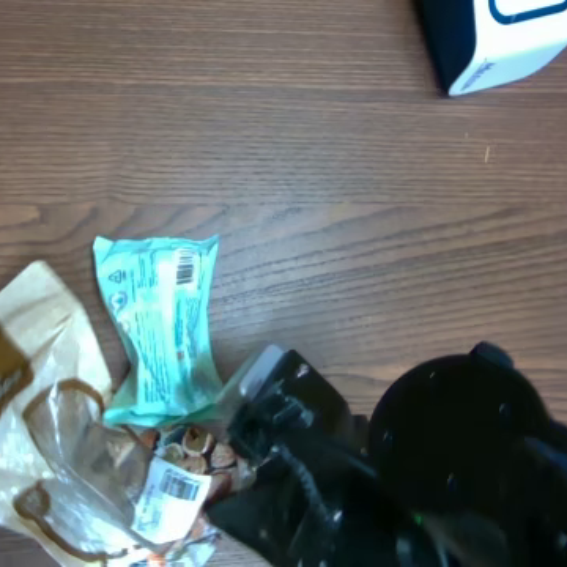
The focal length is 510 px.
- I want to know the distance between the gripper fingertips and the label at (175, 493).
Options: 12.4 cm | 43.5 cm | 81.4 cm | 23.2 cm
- 23.2 cm
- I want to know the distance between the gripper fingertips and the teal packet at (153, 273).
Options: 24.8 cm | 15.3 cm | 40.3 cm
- 24.8 cm
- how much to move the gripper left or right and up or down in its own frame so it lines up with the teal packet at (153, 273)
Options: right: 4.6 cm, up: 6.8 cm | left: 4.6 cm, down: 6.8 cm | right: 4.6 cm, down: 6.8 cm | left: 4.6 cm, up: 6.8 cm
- left: 4.6 cm, down: 6.8 cm
